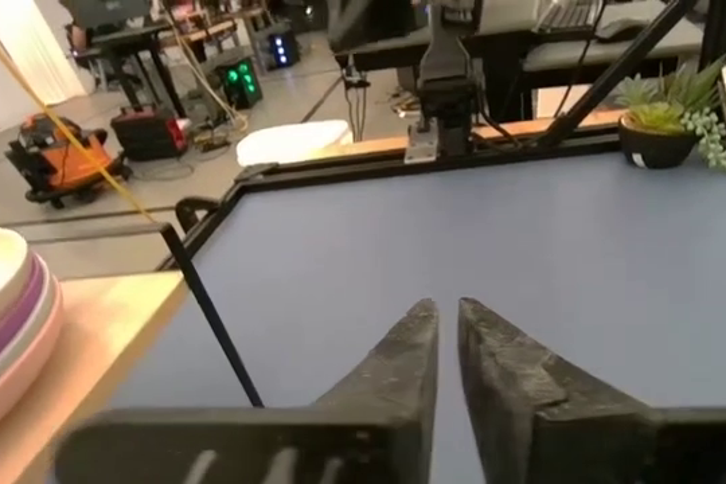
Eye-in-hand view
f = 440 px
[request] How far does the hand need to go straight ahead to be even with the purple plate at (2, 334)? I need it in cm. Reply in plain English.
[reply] Along the tool axis, the purple plate at (2, 334) sits beyond the tool tip by 6.0 cm.
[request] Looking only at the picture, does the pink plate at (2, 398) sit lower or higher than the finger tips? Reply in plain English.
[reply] In the picture, the pink plate at (2, 398) appears lower than the finger tips.
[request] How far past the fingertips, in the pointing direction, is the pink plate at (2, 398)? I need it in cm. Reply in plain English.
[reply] The fingertips would draw even with the pink plate at (2, 398) after a forward move of 4.9 cm.
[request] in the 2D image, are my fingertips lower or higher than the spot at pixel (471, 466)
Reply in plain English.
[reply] The fingertips are higher in the 2D image.
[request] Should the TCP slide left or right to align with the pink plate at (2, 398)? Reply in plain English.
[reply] Relative to the gripper, the pink plate at (2, 398) is on the left.
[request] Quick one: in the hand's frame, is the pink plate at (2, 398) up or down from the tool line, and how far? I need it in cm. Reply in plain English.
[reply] The TCP, moving up or down in gripper coordinates to center on the pink plate at (2, 398), needs to go 6.4 cm down.
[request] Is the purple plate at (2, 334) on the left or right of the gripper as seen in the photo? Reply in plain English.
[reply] Relative to my fingers, the purple plate at (2, 334) is on my left.
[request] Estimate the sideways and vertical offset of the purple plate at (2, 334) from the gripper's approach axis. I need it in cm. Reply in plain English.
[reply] To center the purple plate at (2, 334) on the tool axis, the gripper moves 18.3 cm to the left and 4.1 cm down.
